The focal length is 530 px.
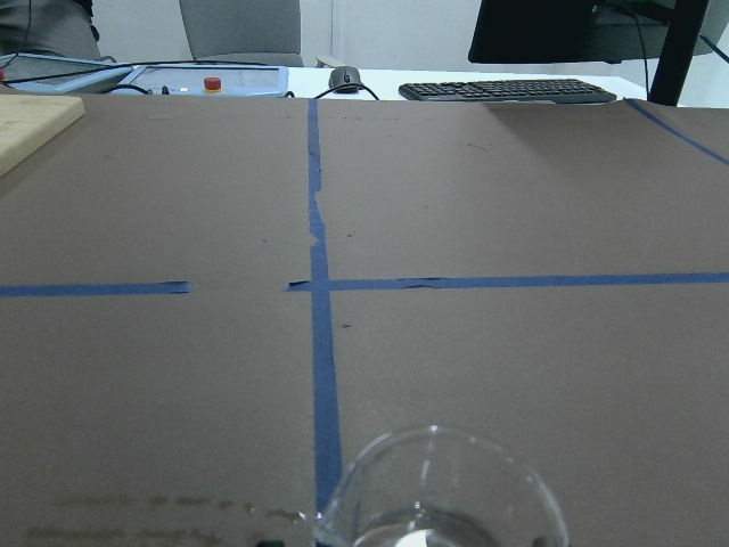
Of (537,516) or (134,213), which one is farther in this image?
(134,213)

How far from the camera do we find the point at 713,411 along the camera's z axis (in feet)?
0.75

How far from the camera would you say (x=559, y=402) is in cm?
22.8

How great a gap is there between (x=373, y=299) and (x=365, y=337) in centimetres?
3.4

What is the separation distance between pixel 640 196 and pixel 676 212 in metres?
0.03

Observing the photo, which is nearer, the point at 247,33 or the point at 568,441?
the point at 568,441

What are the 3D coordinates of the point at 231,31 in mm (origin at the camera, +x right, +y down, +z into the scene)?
(-491, -880, 1927)

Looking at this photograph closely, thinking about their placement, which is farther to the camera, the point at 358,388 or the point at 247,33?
the point at 247,33

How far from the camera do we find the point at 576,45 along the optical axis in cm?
73.7

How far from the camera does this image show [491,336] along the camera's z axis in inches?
10.44

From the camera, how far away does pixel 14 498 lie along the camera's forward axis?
0.18 meters

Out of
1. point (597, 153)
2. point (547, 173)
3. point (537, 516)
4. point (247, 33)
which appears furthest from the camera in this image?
point (247, 33)

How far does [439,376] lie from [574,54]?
0.67 meters

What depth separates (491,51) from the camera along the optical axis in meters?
0.69

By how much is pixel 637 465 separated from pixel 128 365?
215 millimetres

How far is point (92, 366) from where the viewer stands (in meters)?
0.23

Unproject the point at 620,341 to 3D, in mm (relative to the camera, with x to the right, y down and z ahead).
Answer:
(129, 35, 267)

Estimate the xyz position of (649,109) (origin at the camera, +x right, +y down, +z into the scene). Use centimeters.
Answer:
(35.5, -20.3, 65.8)

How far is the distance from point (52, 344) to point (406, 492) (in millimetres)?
175

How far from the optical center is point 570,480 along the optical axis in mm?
195

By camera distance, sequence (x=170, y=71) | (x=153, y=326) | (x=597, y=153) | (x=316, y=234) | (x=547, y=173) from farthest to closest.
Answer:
(x=170, y=71), (x=597, y=153), (x=547, y=173), (x=316, y=234), (x=153, y=326)

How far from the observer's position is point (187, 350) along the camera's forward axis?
245 mm

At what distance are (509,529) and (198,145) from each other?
0.41 meters
